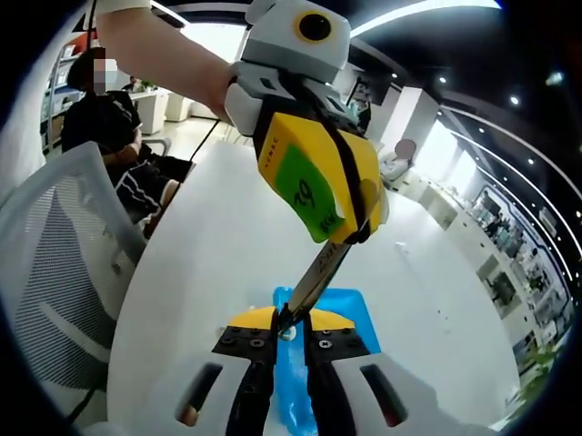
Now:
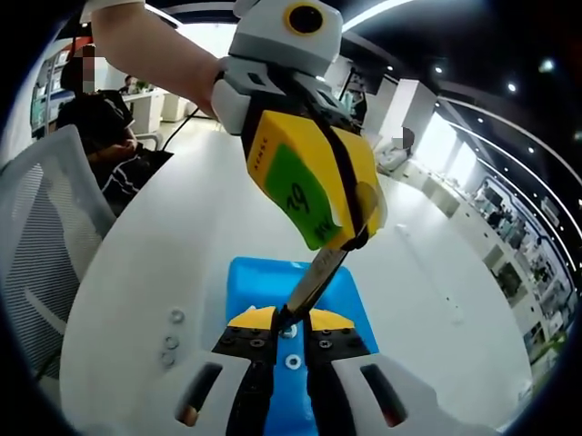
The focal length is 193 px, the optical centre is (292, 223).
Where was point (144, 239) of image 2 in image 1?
[181, 261]
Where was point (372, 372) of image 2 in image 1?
on the gripper
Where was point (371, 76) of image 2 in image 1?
[376, 85]
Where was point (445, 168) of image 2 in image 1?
[444, 176]
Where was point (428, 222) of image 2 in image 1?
[426, 238]
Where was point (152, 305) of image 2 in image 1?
[200, 323]
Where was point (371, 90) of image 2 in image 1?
[376, 100]
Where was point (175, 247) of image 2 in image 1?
[212, 269]
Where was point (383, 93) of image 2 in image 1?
[388, 100]
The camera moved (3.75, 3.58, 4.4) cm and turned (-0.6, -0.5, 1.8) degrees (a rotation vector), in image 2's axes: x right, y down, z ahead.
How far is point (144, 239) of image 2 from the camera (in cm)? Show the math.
Same point in image 1: (181, 261)
Lens distortion: too large to triangulate
Depth: about 19.2 cm
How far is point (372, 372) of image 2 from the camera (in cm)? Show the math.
Same point in image 1: it moves with the camera, so can't triangulate
Depth: about 5.0 cm
